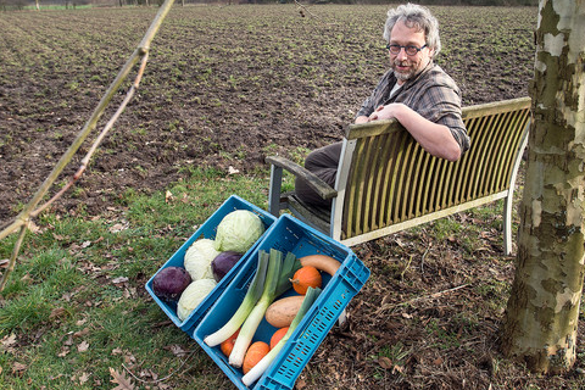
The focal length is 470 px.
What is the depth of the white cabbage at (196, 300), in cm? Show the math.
Edge pixels: (214, 279), (179, 320)
True size ≈ 31.4 cm
Apparent size = √((214 - 179)² + (320 - 279)²) = 54 px
Distance = focal length · true size / apparent size = 470 · 31.4 / 54 = 273.3 cm
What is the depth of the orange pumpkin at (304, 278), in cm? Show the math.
Edge pixels: (292, 286), (320, 273)
True size ≈ 17.1 cm
Apparent size = √((320 - 292)² + (286 - 273)²) = 31 px
Distance = focal length · true size / apparent size = 470 · 17.1 / 31 = 259.3 cm
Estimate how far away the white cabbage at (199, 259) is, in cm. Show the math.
Edge pixels: (200, 238), (200, 279)
True size ≈ 26.3 cm
Apparent size = 279 - 238 = 41 px
Distance = focal length · true size / apparent size = 470 · 26.3 / 41 = 301.5 cm
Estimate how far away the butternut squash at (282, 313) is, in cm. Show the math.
Edge pixels: (295, 295), (275, 327)
True size ≈ 20.3 cm
Apparent size = √((295 - 275)² + (327 - 295)²) = 38 px
Distance = focal length · true size / apparent size = 470 · 20.3 / 38 = 251.1 cm
